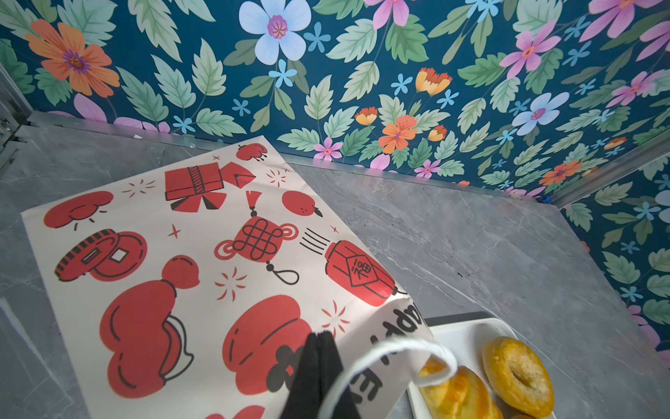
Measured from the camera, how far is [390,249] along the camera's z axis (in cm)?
39.8

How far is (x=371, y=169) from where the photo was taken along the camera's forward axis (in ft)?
1.65

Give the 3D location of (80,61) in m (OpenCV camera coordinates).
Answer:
(-0.316, -0.187, 0.305)

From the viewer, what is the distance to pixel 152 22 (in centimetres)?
28.1

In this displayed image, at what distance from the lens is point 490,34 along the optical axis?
330 mm

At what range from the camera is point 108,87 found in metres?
0.33

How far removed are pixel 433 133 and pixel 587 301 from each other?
0.47 m

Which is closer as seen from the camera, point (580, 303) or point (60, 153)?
point (60, 153)

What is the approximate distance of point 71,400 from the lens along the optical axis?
0.673 feet

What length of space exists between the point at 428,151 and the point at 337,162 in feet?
0.64

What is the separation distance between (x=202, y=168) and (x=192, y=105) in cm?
21.7

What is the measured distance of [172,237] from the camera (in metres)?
0.16

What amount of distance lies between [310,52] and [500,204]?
1.819 ft

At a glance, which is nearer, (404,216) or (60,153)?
(60,153)

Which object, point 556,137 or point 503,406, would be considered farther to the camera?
point 556,137

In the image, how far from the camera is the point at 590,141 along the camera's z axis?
51.8 centimetres

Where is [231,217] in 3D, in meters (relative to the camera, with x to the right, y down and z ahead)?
(-0.069, 0.004, 0.180)

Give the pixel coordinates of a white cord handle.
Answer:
(399, 348)
